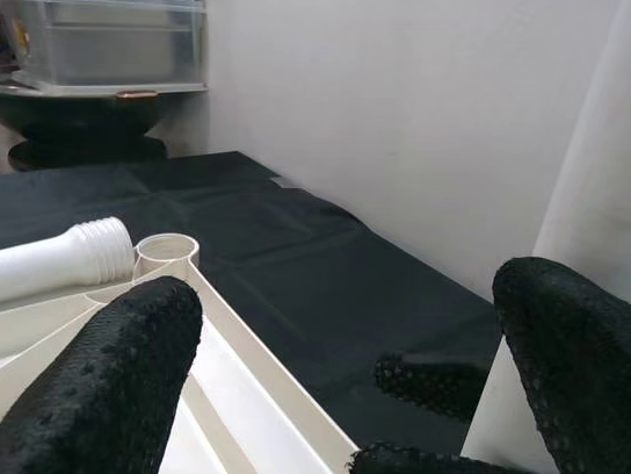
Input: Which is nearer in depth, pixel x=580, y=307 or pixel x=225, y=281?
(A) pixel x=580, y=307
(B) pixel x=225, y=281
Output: A
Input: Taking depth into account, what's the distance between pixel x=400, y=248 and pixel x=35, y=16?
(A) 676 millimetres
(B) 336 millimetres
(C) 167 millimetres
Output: A
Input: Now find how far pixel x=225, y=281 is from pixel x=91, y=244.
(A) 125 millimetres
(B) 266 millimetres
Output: A
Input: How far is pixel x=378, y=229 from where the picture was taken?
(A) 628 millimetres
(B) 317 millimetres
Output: A
